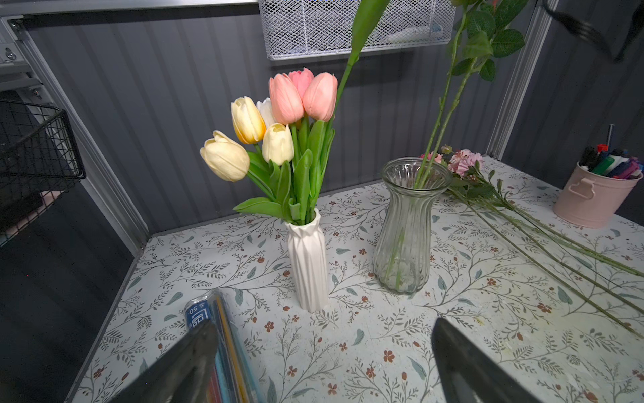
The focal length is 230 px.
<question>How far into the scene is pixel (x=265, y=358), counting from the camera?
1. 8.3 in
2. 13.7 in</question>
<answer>2</answer>
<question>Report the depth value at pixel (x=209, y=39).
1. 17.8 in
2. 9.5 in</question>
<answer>1</answer>
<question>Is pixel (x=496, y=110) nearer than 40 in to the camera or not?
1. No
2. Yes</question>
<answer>2</answer>
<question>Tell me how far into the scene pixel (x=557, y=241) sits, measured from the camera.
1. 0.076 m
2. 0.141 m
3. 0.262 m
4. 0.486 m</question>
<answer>4</answer>
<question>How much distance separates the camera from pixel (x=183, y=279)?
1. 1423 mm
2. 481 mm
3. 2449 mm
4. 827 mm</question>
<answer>2</answer>
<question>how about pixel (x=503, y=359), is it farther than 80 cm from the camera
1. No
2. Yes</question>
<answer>1</answer>
